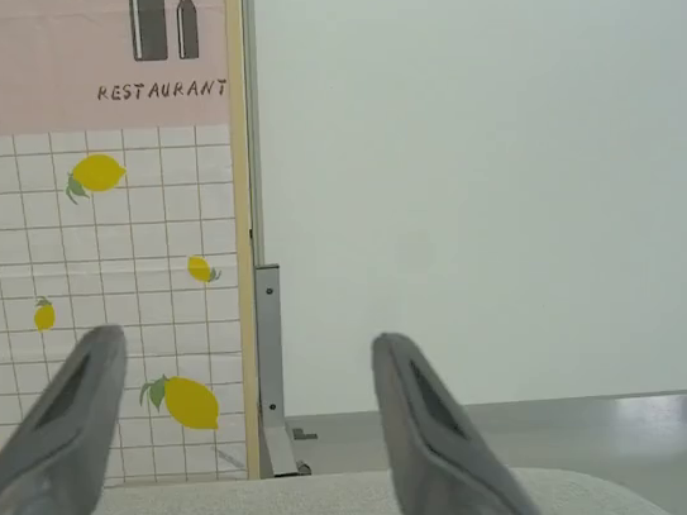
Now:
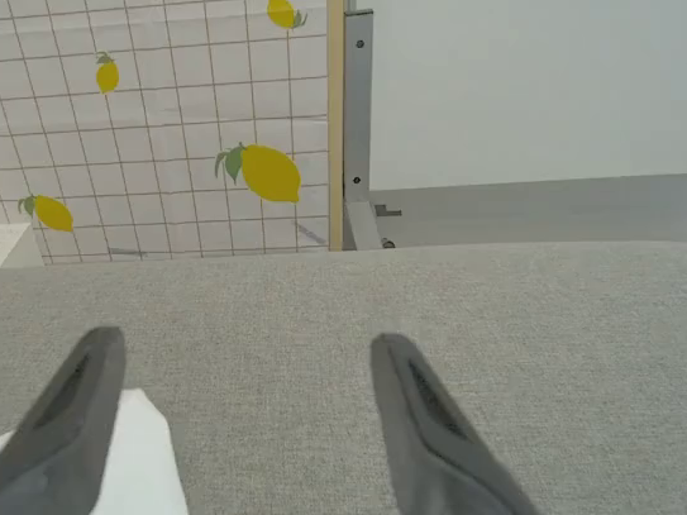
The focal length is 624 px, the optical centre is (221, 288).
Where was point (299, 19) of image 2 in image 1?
[214, 274]
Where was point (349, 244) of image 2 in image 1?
[266, 468]
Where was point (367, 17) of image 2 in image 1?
[274, 270]
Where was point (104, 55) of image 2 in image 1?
[43, 299]
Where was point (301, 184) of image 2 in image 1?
[220, 412]
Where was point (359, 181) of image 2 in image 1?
[275, 408]
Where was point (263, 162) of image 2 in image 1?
[184, 392]
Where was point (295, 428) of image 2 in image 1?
out of view
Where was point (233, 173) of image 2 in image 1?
[156, 402]
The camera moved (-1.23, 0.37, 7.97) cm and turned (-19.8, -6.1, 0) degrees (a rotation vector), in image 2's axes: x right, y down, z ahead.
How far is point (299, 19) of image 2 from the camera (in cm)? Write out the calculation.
In image 1: (214, 274)
Lens distortion: small
Without the rotation = (214, 274) rotated by (19.8, 6.1, 0) degrees = (283, 47)
Disparity in y = 47 − 19 = 28 px
Pixels from centre = 47 − 288 = -241 px
Depth = (focal length × move down − pixels from centre × move ahead) / disparity = (624 × 0.37 − (-241) × 7.97) / 28 = (230.88 − (-1920.77)) / 28 = 2151.65 / 28 = 76.8 cm
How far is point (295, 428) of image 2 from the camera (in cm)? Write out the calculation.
In image 1: out of view, so can't triangulate
Depth by eye ≈ 27.3 cm
